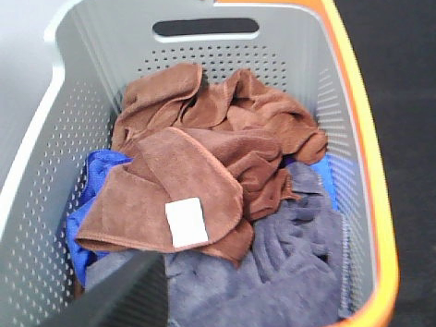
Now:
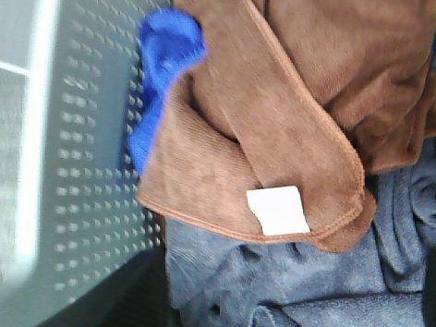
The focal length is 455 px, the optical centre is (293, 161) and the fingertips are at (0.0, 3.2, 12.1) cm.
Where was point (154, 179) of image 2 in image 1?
[94, 218]
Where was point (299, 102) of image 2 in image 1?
[201, 156]
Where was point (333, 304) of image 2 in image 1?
[225, 305]
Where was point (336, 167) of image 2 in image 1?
[225, 194]
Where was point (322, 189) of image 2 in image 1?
[216, 209]
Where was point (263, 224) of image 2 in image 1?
[174, 234]
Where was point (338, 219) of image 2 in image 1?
[227, 226]
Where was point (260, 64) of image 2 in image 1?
[177, 142]
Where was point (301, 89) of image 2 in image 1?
[202, 148]
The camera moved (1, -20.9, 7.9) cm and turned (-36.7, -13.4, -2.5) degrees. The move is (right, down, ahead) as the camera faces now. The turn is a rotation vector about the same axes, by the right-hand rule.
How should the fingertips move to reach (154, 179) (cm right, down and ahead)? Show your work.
Match in image 1: (94, 218)
Lens distortion: small
With the camera's turn undone = (94, 218) rotated by (36.7, 13.4, 2.5) degrees = (200, -98)
Disparity in y = -98 − 179 = -277 px
Pixels from centre = -98 − 161 = -259 px
Depth = (focal length × move down − pixels from centre × move ahead) / disparity = (455 × (-20.9) − (-259) × 7.9) / (-277) = (-9509.5 − (-2046.1)) / (-277) = -7463.4 / (-277) = 26.9 cm
Right of the camera = (x − centre x) × depth / focal length = (154 − 293) × 26.9 / 455 = -8.2 cm
Down from the camera = (y − centre y) × depth / focal length = (179 − 161) × 26.9 / 455 = 1.1 cm
Offset = (right, down, depth) − fingertips = (-8.2, 1.1, 26.9) − (0.0, 3.2, 12.1) = (-8.2, -2.1, 14.8) cm
Between the fingers? no
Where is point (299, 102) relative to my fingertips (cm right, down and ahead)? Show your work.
Match in image 1: (201, 156)
Lens distortion: small
With the camera's turn undone = (201, 156) rotated by (36.7, 13.4, 2.5) degrees = (311, -186)
Disparity in y = -186 − 102 = -288 px
Pixels from centre = -186 − 161 = -347 px
Depth = (focal length × move down − pixels from centre × move ahead) / disparity = (455 × (-20.9) − (-347) × 7.9) / (-288) = (-9509.5 − (-2741.3)) / (-288) = -6768.2 / (-288) = 23.5 cm
Right of the camera = (x − centre x) × depth / focal length = (299 − 293) × 23.5 / 455 = 0.3 cm
Down from the camera = (y − centre y) × depth / focal length = (102 − 161) × 23.5 / 455 = -3.0 cm
Offset = (right, down, depth) − fingertips = (0.3, -3.0, 23.5) − (0.0, 3.2, 12.1) = (0.3, -6.2, 11.4) cm
Between the fingers? no
